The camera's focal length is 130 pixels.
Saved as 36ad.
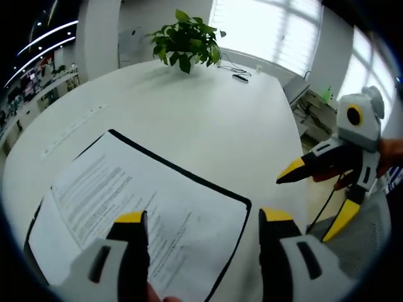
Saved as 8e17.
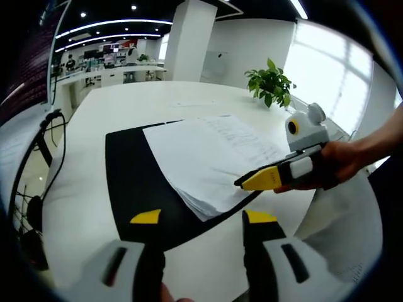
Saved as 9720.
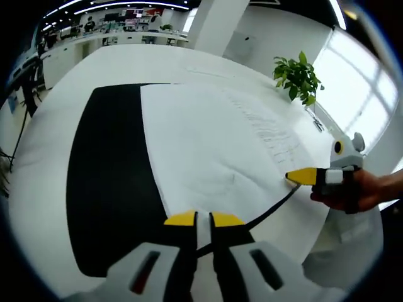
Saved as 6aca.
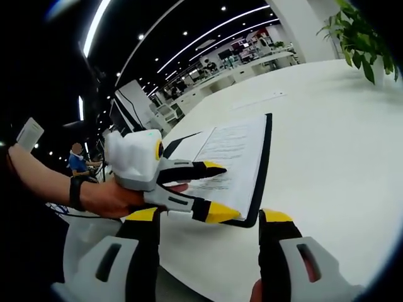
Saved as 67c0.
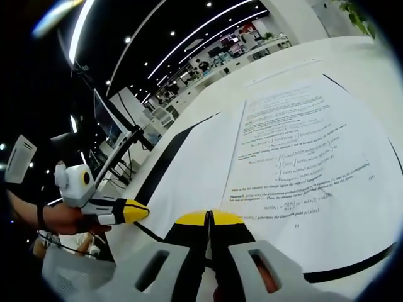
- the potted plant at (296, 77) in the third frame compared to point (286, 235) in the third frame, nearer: point (286, 235) in the third frame
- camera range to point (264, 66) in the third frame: 219.4 centimeters
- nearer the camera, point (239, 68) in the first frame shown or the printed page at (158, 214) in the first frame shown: the printed page at (158, 214) in the first frame shown
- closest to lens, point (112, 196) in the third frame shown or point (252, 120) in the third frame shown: point (112, 196) in the third frame shown
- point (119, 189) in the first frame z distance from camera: 15.7 centimeters
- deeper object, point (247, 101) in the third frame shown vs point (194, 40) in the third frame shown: point (194, 40) in the third frame shown
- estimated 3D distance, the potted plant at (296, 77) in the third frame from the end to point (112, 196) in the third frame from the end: 97.9 centimeters
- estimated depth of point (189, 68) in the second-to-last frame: 484.7 centimeters
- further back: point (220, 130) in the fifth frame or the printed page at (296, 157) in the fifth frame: point (220, 130) in the fifth frame
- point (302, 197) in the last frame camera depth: 7.7 centimeters
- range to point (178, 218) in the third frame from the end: 9.7 centimeters
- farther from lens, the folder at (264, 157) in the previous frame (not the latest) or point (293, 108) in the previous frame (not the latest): point (293, 108) in the previous frame (not the latest)
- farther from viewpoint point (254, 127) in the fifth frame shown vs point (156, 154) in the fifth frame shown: point (156, 154) in the fifth frame shown
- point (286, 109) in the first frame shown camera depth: 49.0 centimeters
